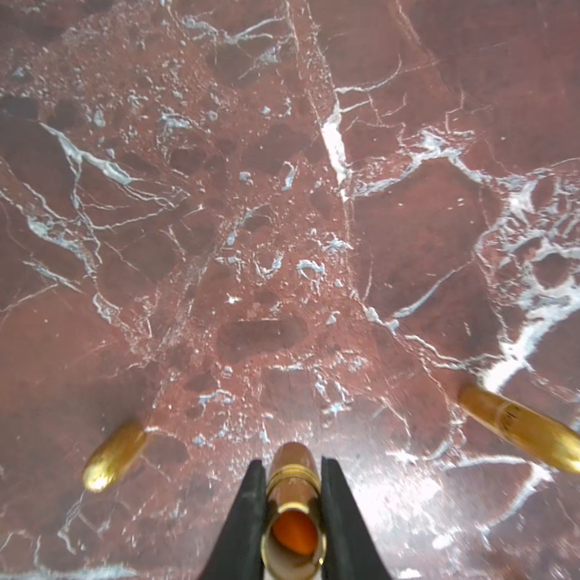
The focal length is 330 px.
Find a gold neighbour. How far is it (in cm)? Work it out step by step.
Location: (114, 456)
Endpoints: (100, 445), (127, 470)
Size in pixels = sqrt((127 - 100)^2 + (470 - 445)^2) = 37 px
Real size ≈ 1.8 cm
Distance from the camera = focal length * real size / size in pixels = 330 * 1.8 / 37 = 16.1 cm
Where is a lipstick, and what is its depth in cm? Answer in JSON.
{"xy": [292, 494], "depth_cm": 7.7}
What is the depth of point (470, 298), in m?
0.20
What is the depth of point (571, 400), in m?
0.21
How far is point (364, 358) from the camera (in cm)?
19.7
